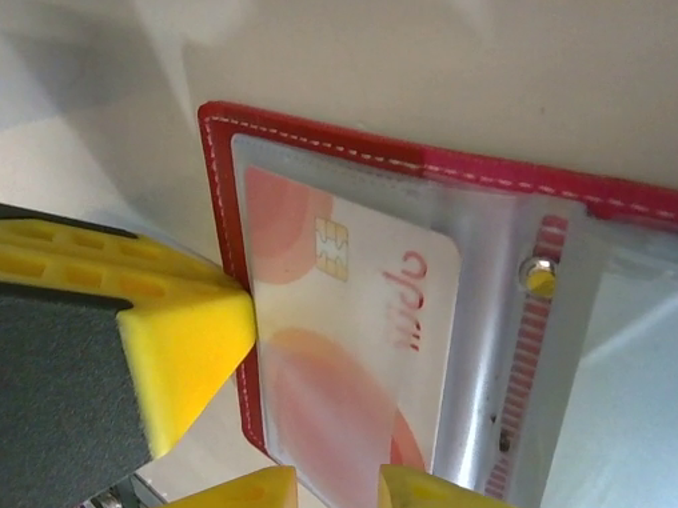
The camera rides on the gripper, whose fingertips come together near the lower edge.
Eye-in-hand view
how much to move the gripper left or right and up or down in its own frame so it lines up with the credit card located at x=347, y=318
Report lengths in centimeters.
Move 0.2 centimeters to the right and 2.2 centimeters up.
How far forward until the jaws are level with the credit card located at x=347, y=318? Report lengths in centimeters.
Estimated 2.6 centimeters.
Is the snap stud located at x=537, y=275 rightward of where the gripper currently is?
Yes
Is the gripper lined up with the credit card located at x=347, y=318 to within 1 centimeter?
No
